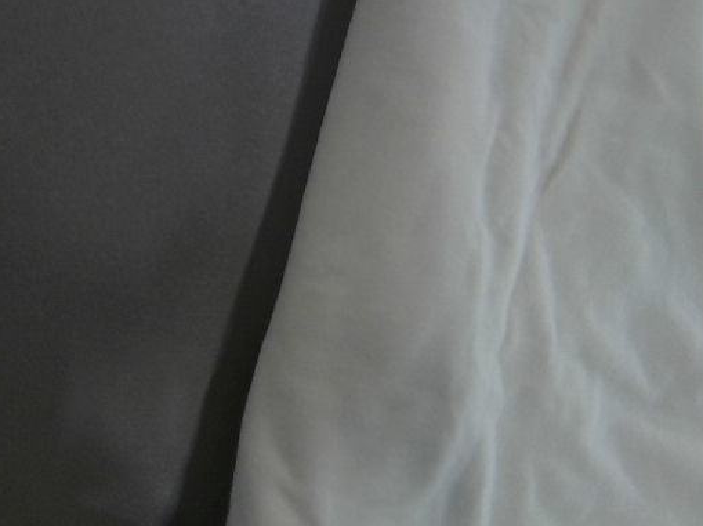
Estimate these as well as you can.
* **the surface at [381, 354] range from camera:** 14.7 cm
* **distance the surface at [370, 97] to the surface at [189, 344]:** 6.9 cm
* **the surface at [362, 140] depth beyond the surface at [40, 423]:** 2.2 cm
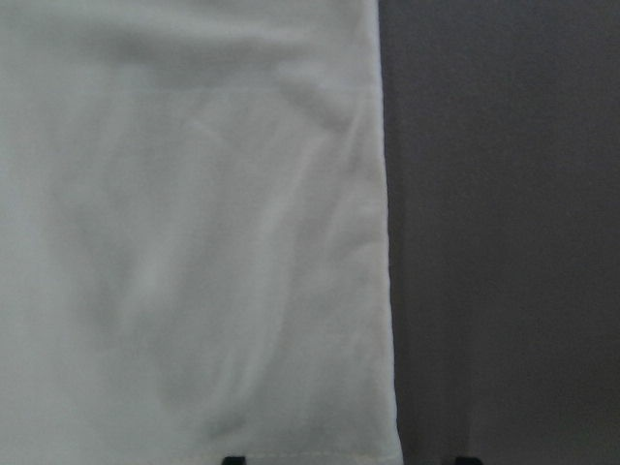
* **the surface at [101, 186] range from camera:** 14.2 cm
* **distance the surface at [101, 186] to the surface at [182, 127]:** 3.2 cm
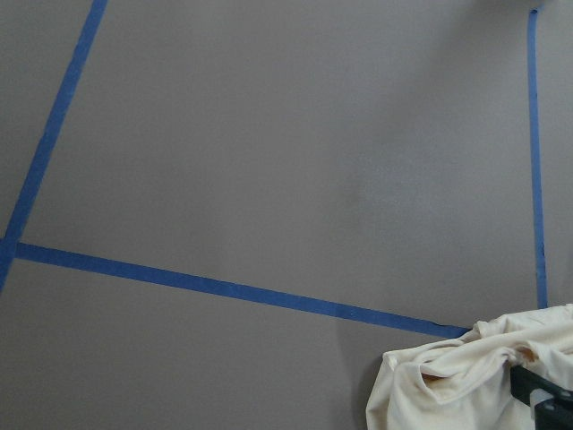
* **the surface at [484, 38] range from camera:** 41.1 cm
* **distance the surface at [523, 53] to the surface at [47, 390]:** 49.7 cm
